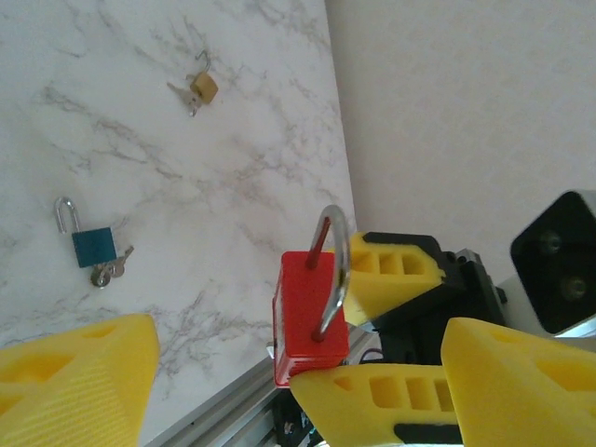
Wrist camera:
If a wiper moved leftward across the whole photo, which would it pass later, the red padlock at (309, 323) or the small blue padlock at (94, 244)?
the small blue padlock
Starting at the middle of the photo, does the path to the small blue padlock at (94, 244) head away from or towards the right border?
away from
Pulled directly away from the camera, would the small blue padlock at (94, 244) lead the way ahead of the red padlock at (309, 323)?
yes
